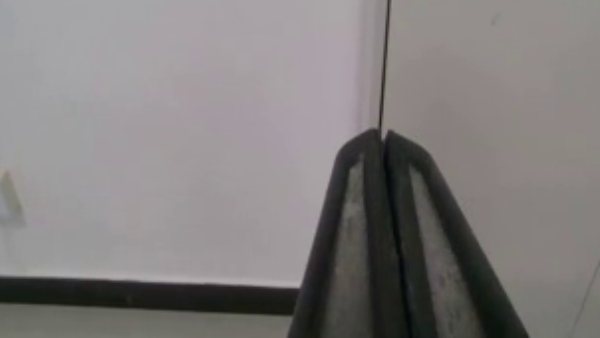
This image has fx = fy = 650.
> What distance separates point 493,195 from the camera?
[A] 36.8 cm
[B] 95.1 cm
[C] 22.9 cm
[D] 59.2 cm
D
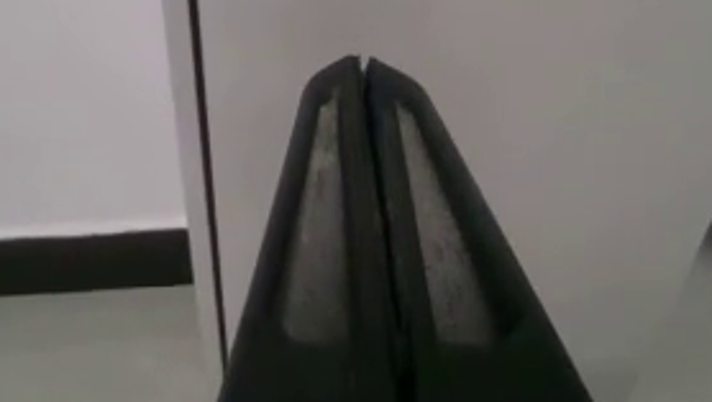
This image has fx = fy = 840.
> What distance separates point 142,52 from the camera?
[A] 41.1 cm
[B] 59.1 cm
B
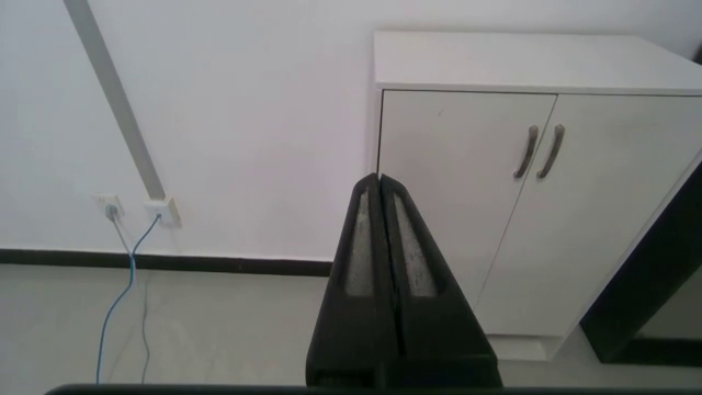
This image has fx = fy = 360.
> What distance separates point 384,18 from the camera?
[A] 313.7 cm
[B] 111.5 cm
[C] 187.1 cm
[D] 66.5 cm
D
